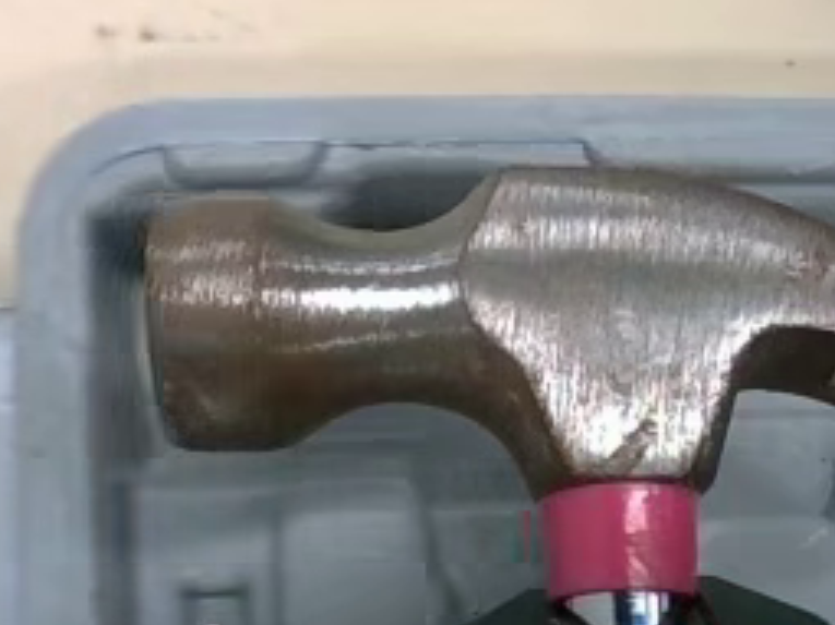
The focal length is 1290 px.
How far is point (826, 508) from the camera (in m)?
0.150
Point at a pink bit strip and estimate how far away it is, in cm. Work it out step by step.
Pixel: (613, 535)
Edges: (545, 541), (696, 537)
Span in pixels = sqrt((696 - 545)^2 + (541 - 537)^2) = 151 px
True span ≈ 1.2 cm
Depth = focal length * true span / span in pixels = 1290 * 1.2 / 151 = 10.3 cm
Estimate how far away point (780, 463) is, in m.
0.150
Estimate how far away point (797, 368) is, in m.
0.102
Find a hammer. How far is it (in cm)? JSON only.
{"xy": [591, 312], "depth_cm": 9.7}
